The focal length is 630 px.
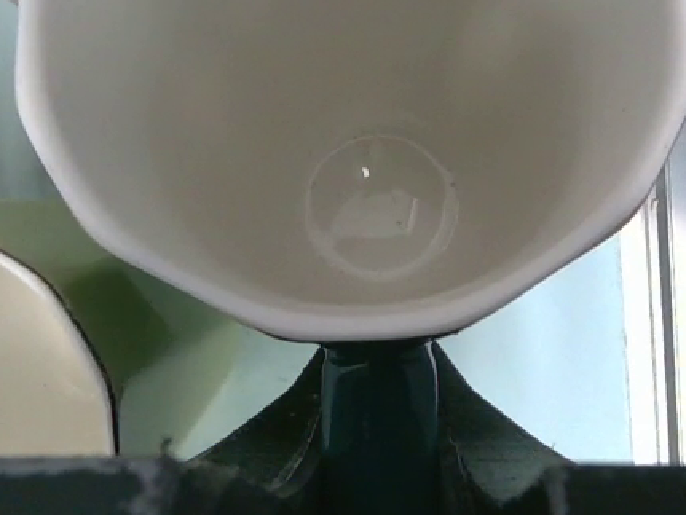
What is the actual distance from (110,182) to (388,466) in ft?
0.185

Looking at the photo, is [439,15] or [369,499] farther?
[439,15]

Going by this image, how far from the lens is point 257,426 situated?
0.092 m

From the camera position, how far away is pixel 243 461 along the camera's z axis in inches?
3.12

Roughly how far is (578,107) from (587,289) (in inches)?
4.72

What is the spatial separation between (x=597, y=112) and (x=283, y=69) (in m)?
0.064

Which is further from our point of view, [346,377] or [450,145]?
[450,145]

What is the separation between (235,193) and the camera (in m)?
0.125

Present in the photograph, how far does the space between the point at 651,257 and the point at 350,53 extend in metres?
0.149

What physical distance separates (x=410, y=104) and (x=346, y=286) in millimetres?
44

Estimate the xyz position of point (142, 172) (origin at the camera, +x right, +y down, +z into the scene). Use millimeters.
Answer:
(-30, -12, 95)

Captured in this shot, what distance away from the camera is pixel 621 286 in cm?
20.6

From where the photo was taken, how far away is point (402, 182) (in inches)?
5.97

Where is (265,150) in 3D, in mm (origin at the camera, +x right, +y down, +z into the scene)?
(-16, -23, 135)

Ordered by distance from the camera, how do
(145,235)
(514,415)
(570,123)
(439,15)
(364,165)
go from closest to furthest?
1. (145,235)
2. (570,123)
3. (439,15)
4. (364,165)
5. (514,415)

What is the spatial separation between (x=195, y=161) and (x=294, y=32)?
0.034m

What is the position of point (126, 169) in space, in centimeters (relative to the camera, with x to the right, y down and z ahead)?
(-3.0, -1.2, 9.0)

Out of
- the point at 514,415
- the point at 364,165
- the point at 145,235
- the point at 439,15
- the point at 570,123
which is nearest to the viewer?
the point at 145,235

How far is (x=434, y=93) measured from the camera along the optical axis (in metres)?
0.138

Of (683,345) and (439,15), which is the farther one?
(683,345)

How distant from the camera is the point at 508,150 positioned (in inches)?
4.87

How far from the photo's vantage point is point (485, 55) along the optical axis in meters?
0.121

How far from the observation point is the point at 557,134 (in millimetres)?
106
